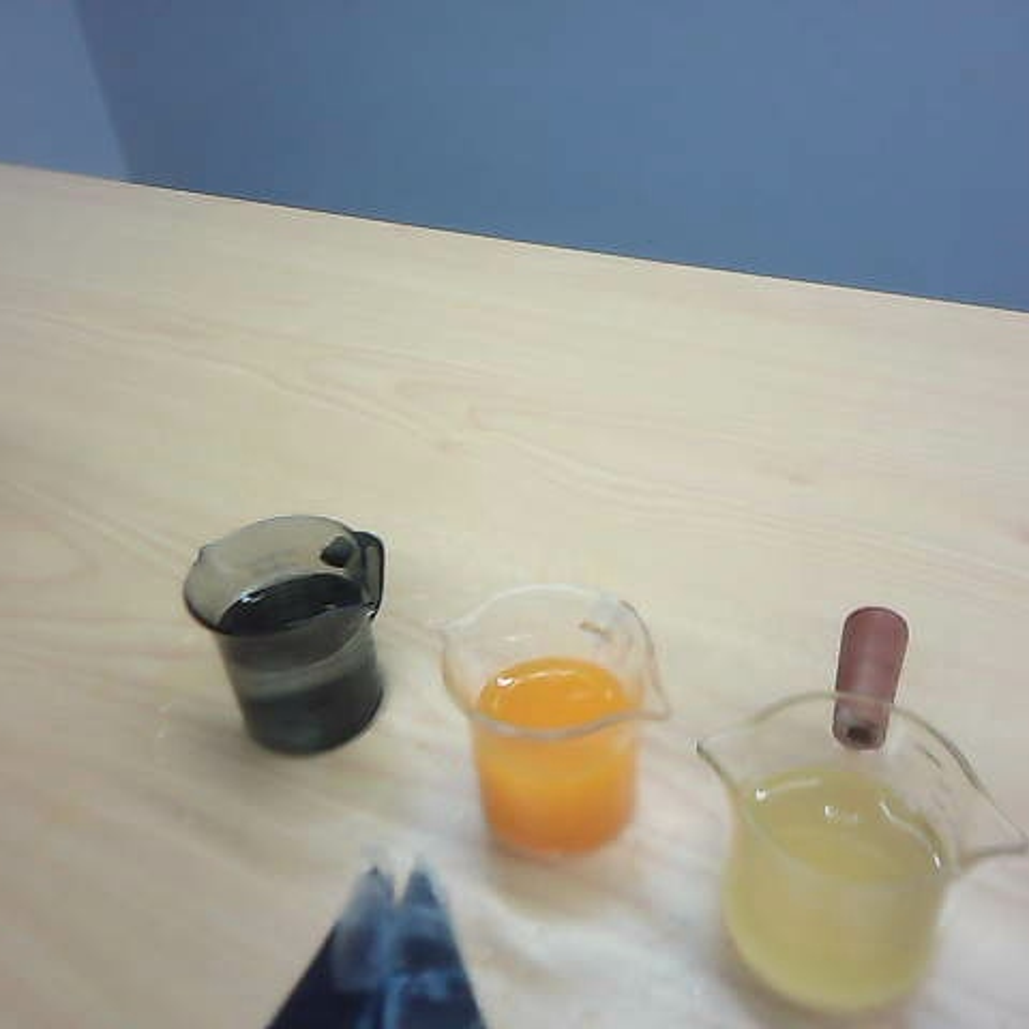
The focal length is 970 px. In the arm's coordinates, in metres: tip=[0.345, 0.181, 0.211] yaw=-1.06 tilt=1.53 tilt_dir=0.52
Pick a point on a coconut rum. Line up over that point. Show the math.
Coconut rum: pixel (301, 669)
Where the gripper would land: below the image
Offset right in the image ≈ -0.065 m
Offset up in the image ≈ 0.169 m
Image right, in the arm's axes = (cos(yaw), sin(yaw)) = (cos(-1.06), sin(-1.06)) = (0.489, -0.872)
Image up, in the arm's axes = (-sin(yaw), cos(yaw)) = (0.872, 0.489)
Move = offset right × image right + offset up × image up = -0.065 × (0.489, -0.872) + 0.169 × (0.872, 0.489) = (0.116, 0.139) m
New position = tip + move = (0.345, 0.181) + (0.116, 0.139) = (0.461, 0.320) m
Length of the move = √(0.116² + 0.139²) = 0.181 m
Lined up to begin with (within 0.02 m)? 0.181 ≥ 0.02, so no
